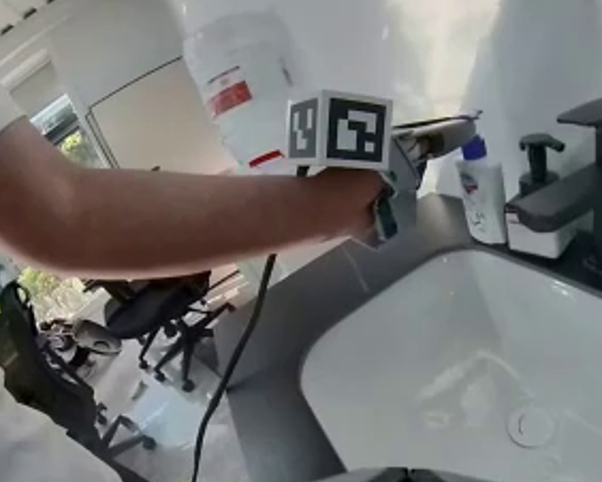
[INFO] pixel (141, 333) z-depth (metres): 1.701
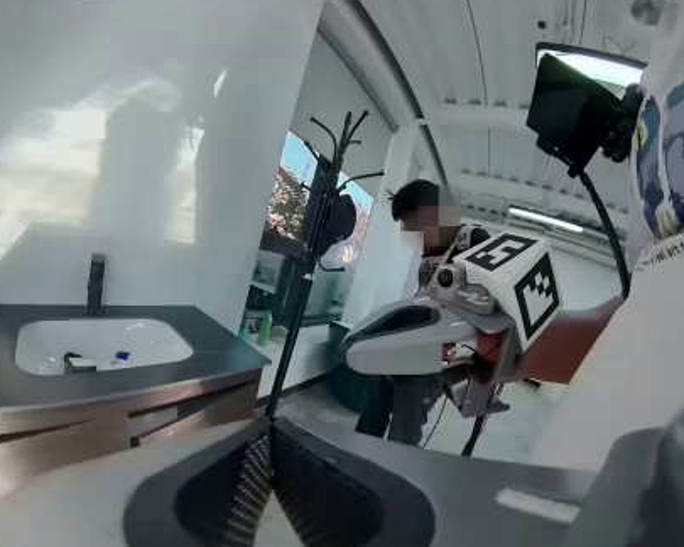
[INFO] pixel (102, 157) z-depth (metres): 0.511
